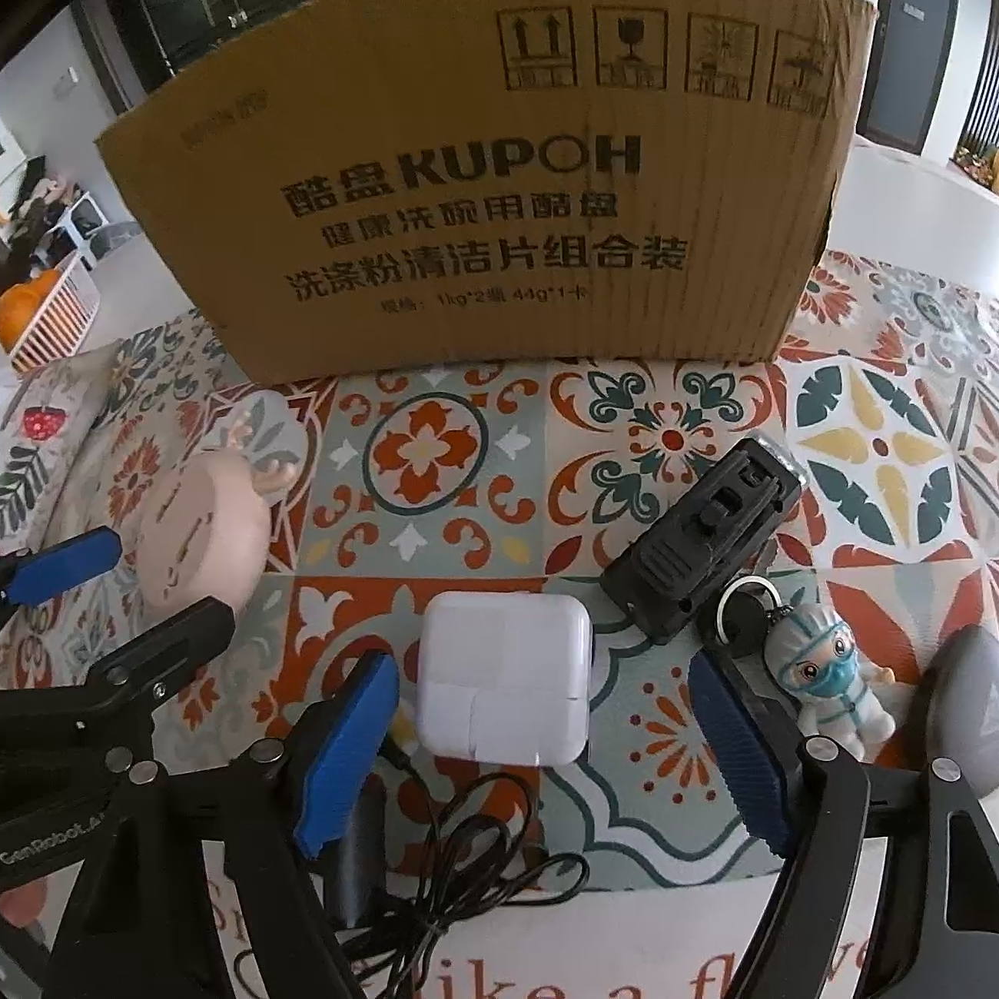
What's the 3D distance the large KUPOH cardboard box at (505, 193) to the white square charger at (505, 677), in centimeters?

12.9 cm

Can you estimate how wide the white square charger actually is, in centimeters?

4.4 cm

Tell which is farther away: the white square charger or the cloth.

the cloth

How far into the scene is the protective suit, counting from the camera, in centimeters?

10.6 cm

